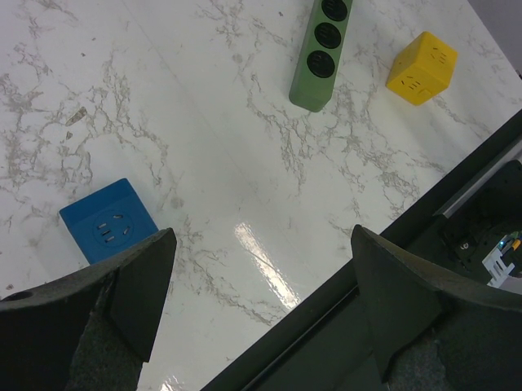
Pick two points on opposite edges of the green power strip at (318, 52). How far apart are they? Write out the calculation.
Actual span ≈ 5.0 cm
Edges: (301, 48), (339, 57)
Span in the image = √((339 - 301)² + (57 - 48)²) = 39 px
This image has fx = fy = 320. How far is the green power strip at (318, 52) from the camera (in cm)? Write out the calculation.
Distance = focal length · actual span / span in the image = 320 · 5.0 / 39 = 41.0 cm
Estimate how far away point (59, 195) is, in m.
0.308
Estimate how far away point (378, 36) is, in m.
0.467
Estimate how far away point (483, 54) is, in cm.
52.6
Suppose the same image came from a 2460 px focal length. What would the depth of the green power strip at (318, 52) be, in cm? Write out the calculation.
Distance = focal length · actual span / span in the image = 2460 · 5.0 / 39 = 315.4 cm
